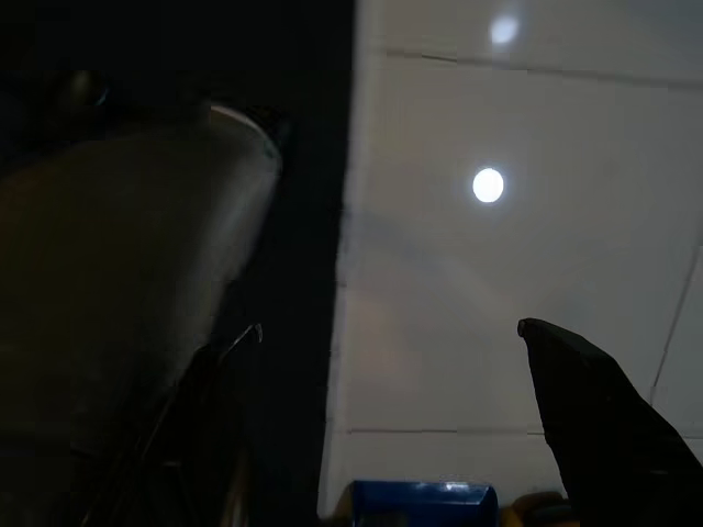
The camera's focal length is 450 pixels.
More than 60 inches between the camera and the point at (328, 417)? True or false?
False.

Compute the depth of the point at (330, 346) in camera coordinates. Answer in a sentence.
That's 25.9 inches.

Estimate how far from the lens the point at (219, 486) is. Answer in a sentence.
I'd estimate 3.2 inches.

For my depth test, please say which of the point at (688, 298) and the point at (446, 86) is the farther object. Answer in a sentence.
That's the point at (688, 298).

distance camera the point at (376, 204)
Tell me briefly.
Approximately 23.3 inches.

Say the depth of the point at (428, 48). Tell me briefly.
Depth: 21.4 inches.

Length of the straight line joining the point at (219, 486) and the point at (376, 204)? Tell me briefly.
Just about 20.7 inches.

